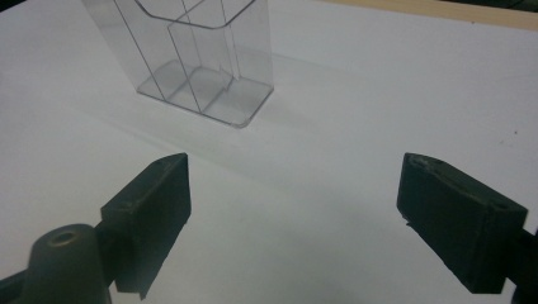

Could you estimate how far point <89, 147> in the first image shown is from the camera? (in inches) 9.1 inches
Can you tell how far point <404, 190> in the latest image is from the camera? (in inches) 3.6 inches
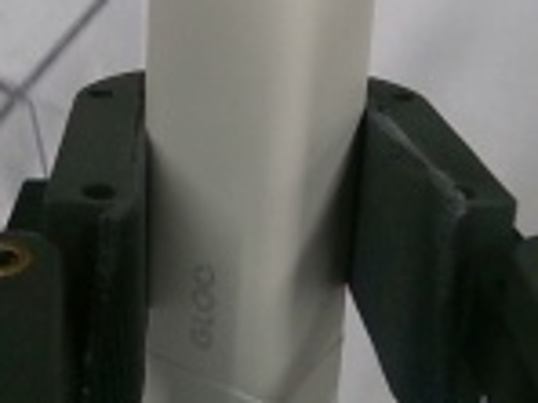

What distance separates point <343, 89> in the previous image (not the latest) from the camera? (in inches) 9.8 inches
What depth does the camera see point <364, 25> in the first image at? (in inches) 12.5 inches
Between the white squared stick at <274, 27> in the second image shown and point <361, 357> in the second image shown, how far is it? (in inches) 6.1 inches
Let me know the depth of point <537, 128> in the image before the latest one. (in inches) 8.0 inches
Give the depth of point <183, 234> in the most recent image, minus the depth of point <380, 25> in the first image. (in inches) -9.0 inches
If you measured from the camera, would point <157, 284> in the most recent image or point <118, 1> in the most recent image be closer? point <157, 284> in the most recent image
